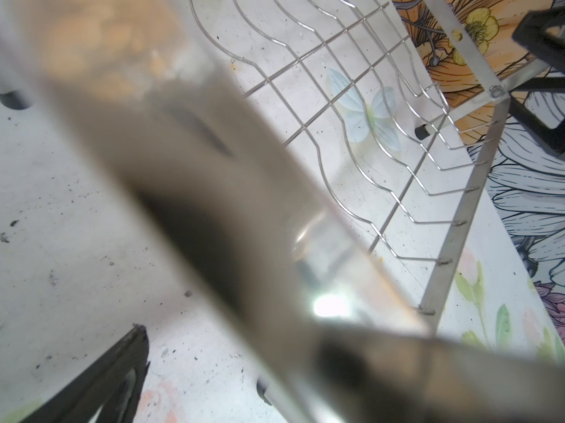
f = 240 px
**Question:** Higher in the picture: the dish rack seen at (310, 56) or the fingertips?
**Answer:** In the picture, the dish rack seen at (310, 56) appears higher than the fingertips.

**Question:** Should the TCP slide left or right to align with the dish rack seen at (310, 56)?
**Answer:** Right, no doubt.

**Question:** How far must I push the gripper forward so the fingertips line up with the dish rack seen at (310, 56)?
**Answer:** About 22.4 centimeters along the axis.

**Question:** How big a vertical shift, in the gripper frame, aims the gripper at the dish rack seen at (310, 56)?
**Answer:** Estimate: 10.5 centimeters up.

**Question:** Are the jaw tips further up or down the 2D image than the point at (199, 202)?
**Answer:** The jaw tips are further down in the 2D image.

